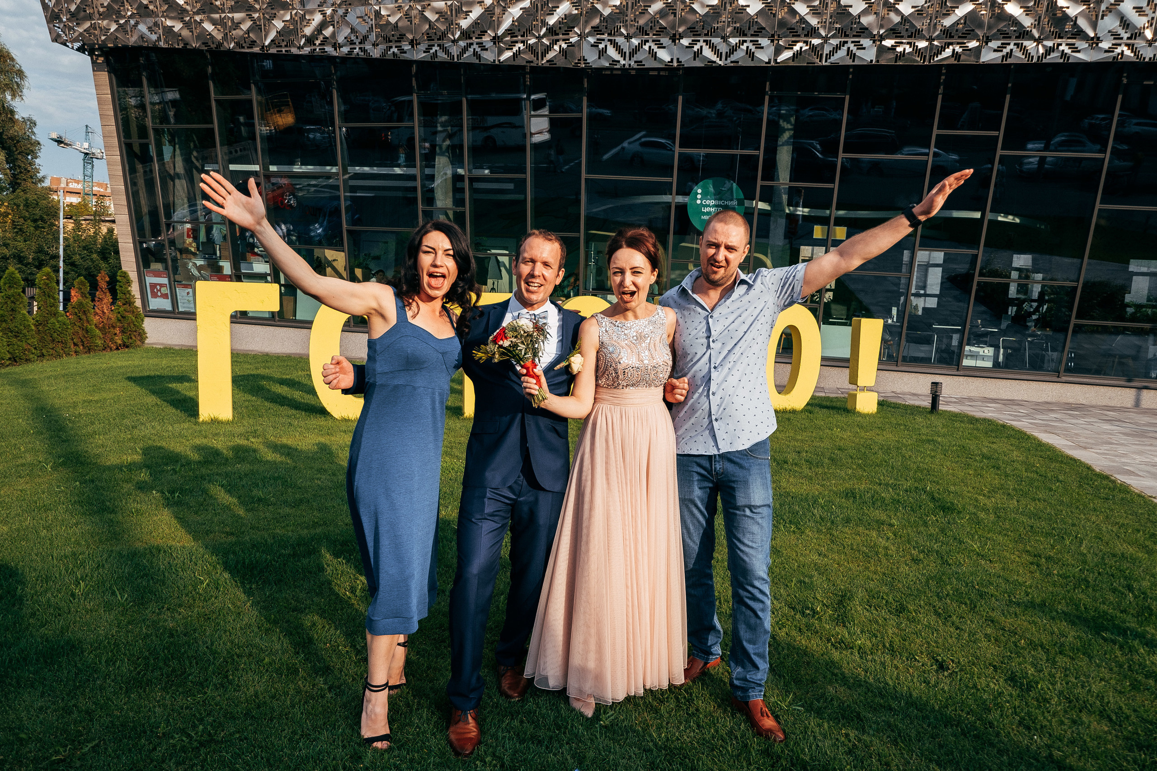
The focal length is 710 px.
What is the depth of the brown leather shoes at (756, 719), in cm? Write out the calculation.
Edges: (731, 698), (784, 741)
Physical size ≈ 24.6 cm
Apparent size = √((784 - 731)² + (741 - 698)²) = 68 px
Distance from the camera = focal length × physical size / apparent size = 710 × 24.6 / 68 = 256.9 cm
